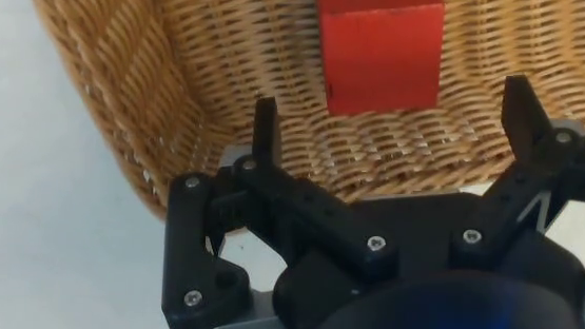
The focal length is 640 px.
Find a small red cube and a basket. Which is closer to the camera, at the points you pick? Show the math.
Small red cube: pixel (379, 3), depth ≈ 25.9 cm
Basket: pixel (178, 23), depth ≈ 31.1 cm
Comparison: 25.9 < 31.1
Closer: small red cube
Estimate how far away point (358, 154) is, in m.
0.33
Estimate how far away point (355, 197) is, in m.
0.32
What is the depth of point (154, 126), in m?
0.31
